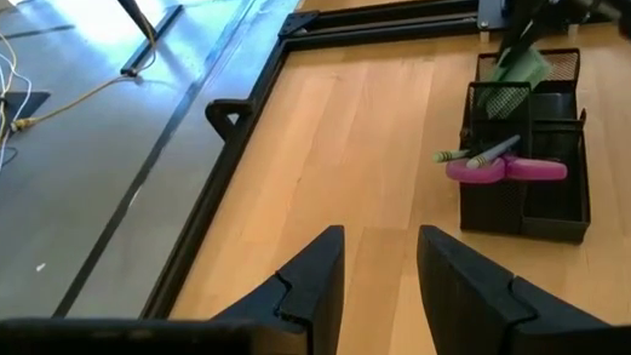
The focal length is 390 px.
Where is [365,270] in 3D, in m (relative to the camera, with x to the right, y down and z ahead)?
(0.050, 0.092, 0.385)

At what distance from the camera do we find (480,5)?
1.715 ft

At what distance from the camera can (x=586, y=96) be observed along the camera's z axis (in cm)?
41.4

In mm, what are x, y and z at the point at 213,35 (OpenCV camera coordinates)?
(-641, -901, 2534)

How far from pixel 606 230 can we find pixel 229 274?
0.372 metres

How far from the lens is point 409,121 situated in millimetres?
481

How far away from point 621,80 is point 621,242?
0.673 ft

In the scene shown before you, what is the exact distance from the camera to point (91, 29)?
3.193 meters

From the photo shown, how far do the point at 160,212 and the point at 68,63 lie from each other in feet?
6.223

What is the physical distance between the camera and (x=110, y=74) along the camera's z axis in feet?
8.664

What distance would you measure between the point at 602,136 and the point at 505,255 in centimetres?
17.0

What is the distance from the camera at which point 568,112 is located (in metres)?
0.404

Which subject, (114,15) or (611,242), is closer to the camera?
(611,242)

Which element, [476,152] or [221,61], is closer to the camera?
[476,152]

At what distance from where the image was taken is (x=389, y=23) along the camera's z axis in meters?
0.590

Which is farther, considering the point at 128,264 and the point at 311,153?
the point at 128,264

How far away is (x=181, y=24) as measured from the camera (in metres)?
2.775

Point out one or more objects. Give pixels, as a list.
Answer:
- organizer (523, 179)
